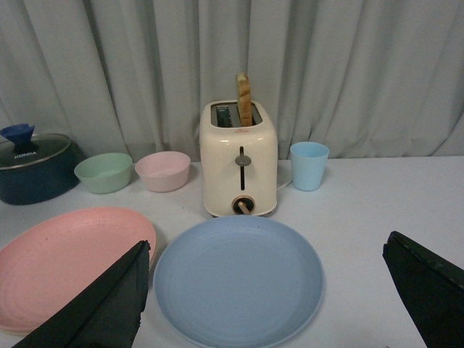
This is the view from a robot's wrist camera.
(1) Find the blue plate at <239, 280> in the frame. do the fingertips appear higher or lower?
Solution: higher
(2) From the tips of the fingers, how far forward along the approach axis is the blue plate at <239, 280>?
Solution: 0.200 metres
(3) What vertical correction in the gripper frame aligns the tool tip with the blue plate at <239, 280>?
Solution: down 0.256 metres
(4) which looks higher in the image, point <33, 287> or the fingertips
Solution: the fingertips
